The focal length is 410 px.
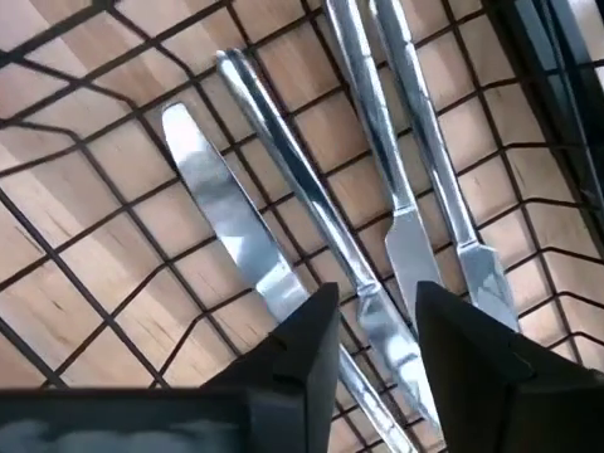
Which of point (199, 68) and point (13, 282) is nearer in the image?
point (199, 68)

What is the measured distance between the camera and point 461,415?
2.89 inches

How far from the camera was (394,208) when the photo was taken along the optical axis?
17.2 cm

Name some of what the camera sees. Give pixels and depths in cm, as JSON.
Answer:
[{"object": "silver cutlery", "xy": [300, 189], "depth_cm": 16.8}]

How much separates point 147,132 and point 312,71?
0.069 metres

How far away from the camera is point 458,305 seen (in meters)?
0.086

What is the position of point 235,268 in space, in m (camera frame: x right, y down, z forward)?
(-0.029, 0.019, 0.184)

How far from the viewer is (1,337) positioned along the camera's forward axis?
0.186 meters

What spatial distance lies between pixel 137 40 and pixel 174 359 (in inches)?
5.34

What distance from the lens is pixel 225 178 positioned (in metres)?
0.164

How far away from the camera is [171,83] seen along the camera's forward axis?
159 millimetres

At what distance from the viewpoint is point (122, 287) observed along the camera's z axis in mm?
183

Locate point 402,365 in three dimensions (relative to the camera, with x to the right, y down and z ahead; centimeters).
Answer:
(5.0, 7.0, 19.9)

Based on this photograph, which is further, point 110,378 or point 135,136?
point 110,378

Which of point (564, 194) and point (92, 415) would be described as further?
point (564, 194)

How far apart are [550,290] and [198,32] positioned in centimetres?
20.1

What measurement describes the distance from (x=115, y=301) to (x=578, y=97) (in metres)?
0.213

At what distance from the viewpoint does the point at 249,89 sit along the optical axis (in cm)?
15.6
